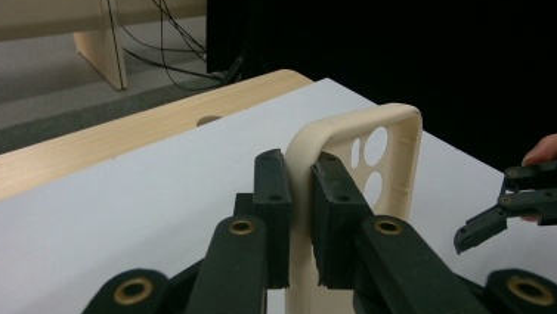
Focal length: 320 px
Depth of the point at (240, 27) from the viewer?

146.0 centimetres.

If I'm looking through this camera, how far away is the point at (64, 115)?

144.1 centimetres.

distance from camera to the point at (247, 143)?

41.9 centimetres.

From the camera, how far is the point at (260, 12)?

134.4 centimetres.

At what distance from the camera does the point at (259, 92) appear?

56.7 centimetres.

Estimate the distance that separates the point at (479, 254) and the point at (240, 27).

137.6 centimetres.

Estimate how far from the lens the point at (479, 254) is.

34.1 centimetres.

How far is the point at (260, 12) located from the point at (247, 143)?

110.0 centimetres.

